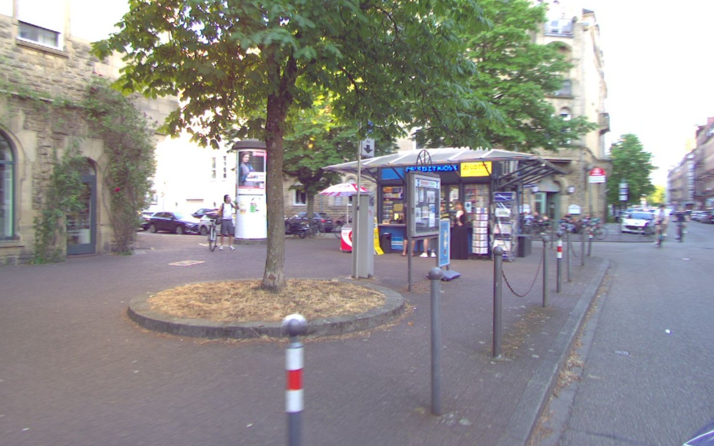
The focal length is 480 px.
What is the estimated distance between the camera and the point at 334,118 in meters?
10.1

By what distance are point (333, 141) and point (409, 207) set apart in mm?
15431

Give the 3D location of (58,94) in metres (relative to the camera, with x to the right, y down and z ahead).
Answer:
(-7.76, -3.22, 11.77)

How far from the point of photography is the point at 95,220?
1309cm

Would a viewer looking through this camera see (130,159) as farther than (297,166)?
No

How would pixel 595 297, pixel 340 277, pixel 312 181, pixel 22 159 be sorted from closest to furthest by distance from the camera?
pixel 595 297 → pixel 340 277 → pixel 22 159 → pixel 312 181

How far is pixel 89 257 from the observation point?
12.4 meters

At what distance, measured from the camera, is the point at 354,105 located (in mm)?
8857

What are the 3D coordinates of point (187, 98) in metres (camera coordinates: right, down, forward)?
(-2.62, -1.85, 7.19)

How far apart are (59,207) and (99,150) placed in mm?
2325

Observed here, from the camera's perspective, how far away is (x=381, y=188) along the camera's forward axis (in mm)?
15470

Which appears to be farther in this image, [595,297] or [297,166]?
[297,166]

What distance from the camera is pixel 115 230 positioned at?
13378 mm

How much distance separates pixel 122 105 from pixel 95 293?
6692 mm

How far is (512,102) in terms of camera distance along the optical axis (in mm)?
18325

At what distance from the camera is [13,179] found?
11.2 m

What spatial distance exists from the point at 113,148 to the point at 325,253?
6.80 meters

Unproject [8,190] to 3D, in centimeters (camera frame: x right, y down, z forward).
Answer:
(-876, -79, 1138)

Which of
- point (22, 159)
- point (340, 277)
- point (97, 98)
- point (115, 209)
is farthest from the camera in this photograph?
point (115, 209)

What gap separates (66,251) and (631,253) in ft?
57.7

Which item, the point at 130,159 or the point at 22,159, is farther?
the point at 130,159

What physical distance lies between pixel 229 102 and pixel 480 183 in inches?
322

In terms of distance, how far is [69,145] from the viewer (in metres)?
11.9
